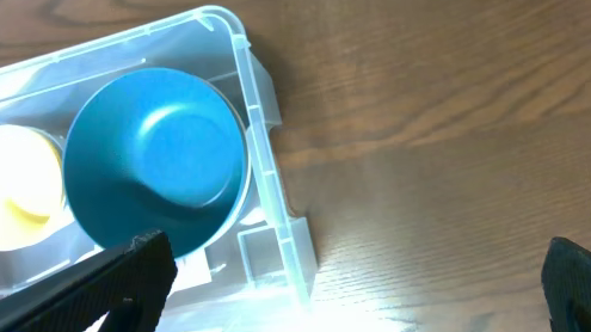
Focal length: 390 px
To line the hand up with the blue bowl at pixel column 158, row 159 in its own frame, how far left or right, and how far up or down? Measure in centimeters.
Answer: 20 cm to the left, then 13 cm down
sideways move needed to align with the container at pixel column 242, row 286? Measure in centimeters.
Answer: 12 cm to the left
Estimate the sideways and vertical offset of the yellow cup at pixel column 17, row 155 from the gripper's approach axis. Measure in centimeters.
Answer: 33 cm to the left, then 12 cm down
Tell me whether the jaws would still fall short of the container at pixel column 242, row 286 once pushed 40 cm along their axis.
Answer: no
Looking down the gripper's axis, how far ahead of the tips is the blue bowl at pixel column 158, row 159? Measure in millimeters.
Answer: about 271 mm
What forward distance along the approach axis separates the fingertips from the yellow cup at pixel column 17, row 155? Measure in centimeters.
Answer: about 26 cm
